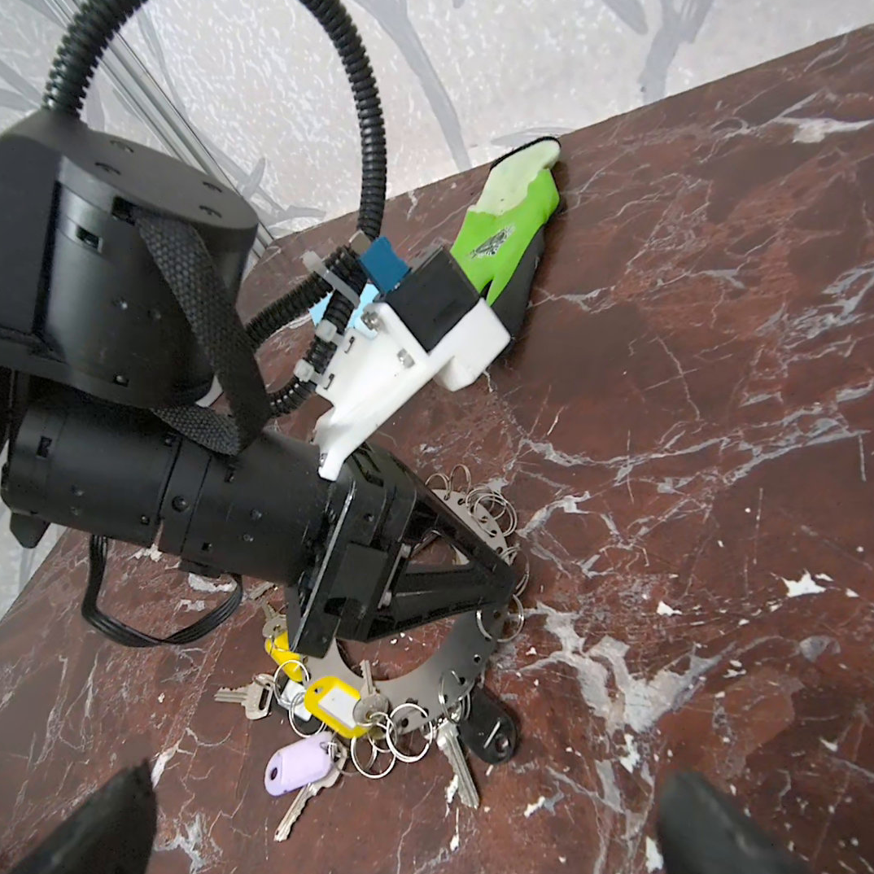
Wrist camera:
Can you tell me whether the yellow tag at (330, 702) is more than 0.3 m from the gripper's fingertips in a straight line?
nope

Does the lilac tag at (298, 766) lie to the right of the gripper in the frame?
nope

